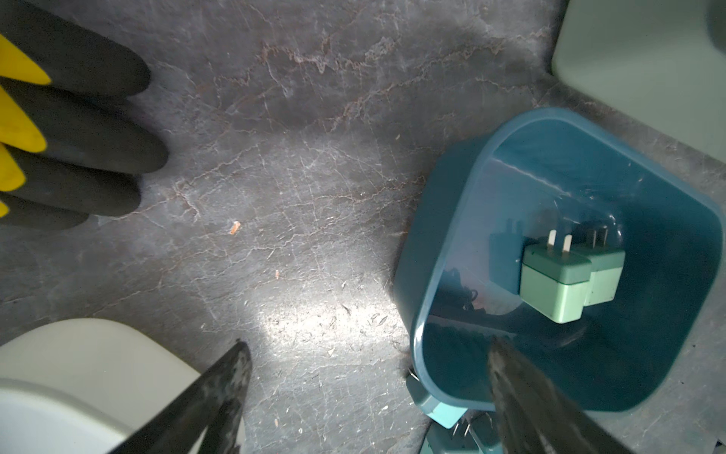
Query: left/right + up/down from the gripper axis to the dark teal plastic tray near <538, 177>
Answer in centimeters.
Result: right 14.1 cm, up 2.4 cm
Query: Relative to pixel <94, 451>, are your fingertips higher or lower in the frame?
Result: higher
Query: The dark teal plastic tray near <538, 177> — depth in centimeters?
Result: ~20.8 cm
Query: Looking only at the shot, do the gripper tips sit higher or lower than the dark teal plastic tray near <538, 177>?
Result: lower
